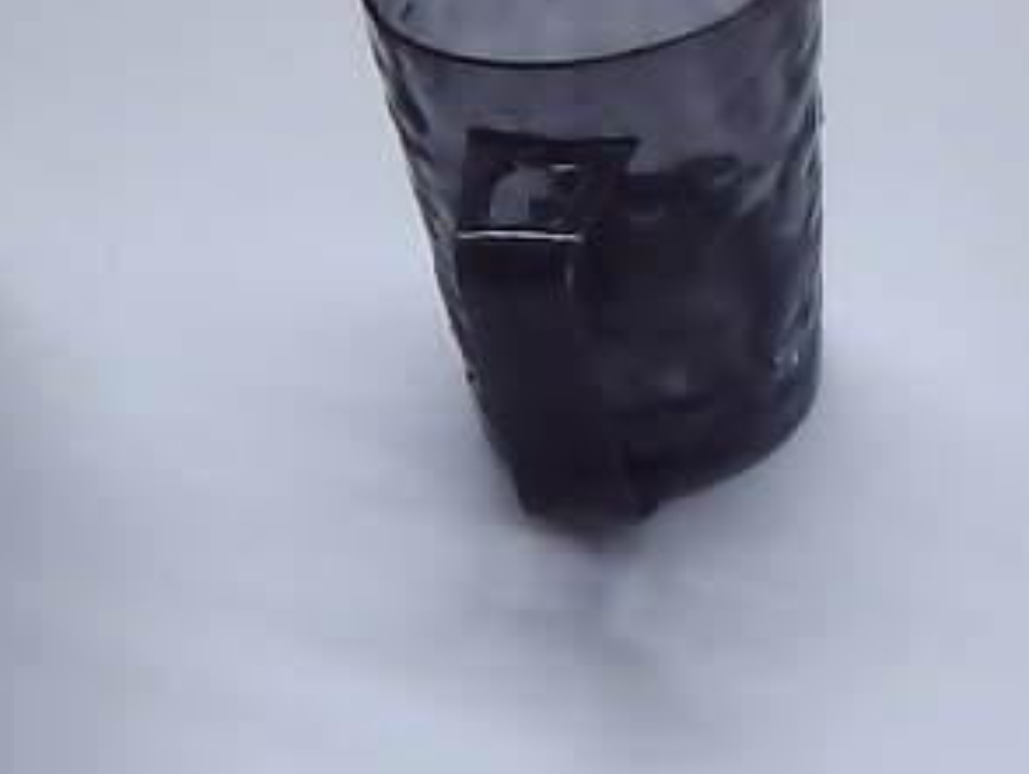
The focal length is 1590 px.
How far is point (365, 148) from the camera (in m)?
0.402
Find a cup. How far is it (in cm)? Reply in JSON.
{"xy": [589, 5], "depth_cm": 31.0}
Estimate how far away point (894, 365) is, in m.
0.322
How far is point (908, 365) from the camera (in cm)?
32.1
